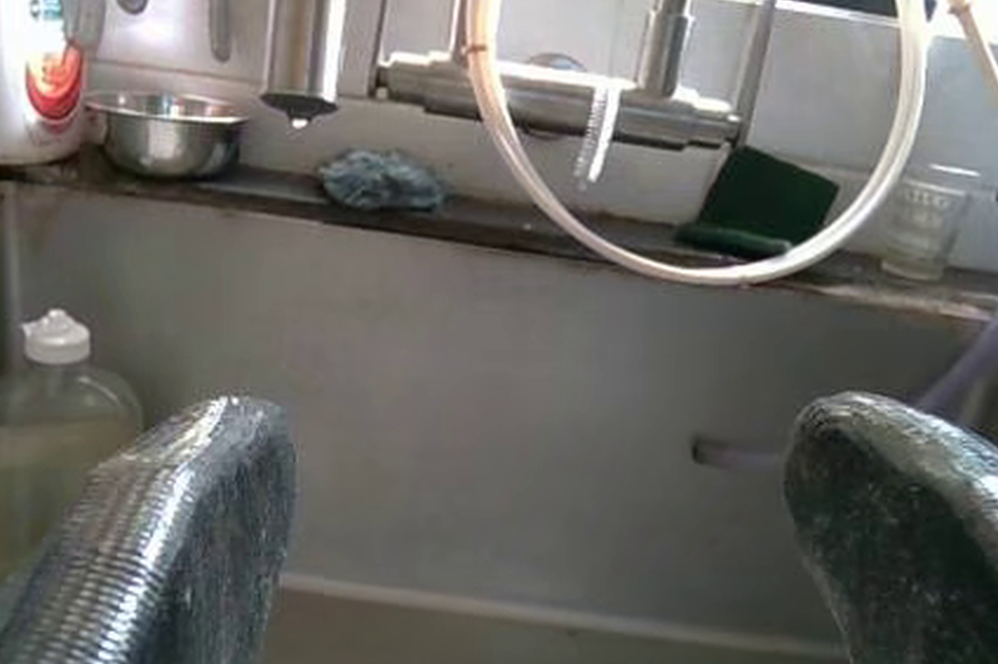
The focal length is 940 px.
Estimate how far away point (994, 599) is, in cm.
6.6
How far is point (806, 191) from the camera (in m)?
0.512
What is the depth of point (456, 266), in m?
0.487
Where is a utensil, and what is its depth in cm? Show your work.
Position in the image: (153, 132)
Endpoints: (99, 128), (239, 143)
Span in pixels = sqrt((239 - 99)^2 + (143 - 128)^2) = 141 px
Physical span ≈ 6.9 cm
Distance = focal length * physical span / span in pixels = 940 * 6.9 / 141 = 46.0 cm
